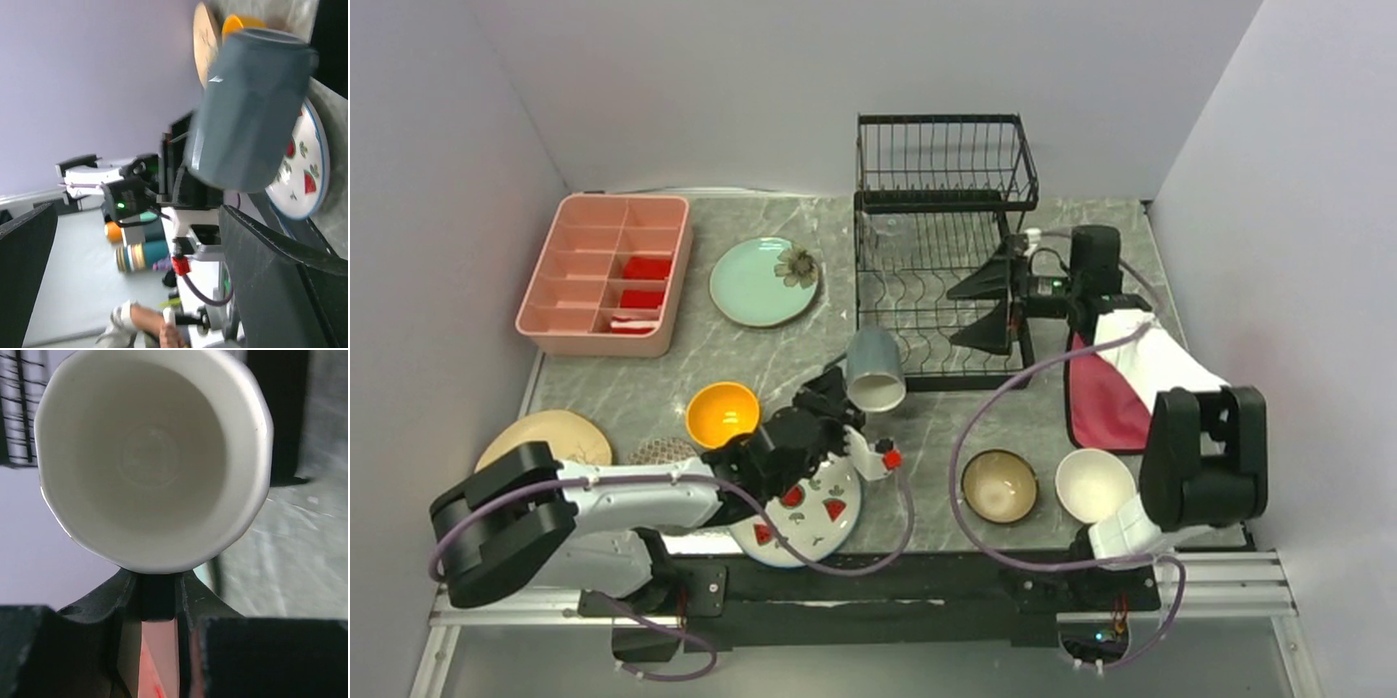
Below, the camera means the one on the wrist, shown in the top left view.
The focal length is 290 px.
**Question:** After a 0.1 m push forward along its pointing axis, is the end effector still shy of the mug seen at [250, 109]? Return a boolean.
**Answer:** False

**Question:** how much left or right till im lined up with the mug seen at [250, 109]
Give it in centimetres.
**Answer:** right 7.6

